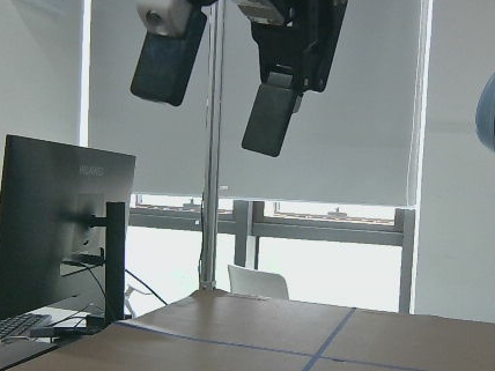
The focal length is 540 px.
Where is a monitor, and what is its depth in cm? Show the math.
Position in the image: (58, 186)
Edges: (52, 303), (71, 146)
Apparent size = √((71 - 52)² + (303 - 146)²) = 158 px
Real size ≈ 31.0 cm
Distance from the camera = focal length · real size / apparent size = 540 · 31.0 / 158 = 105.9 cm
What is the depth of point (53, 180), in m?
1.01
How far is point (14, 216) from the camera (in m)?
0.90
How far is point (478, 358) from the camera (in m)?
0.95
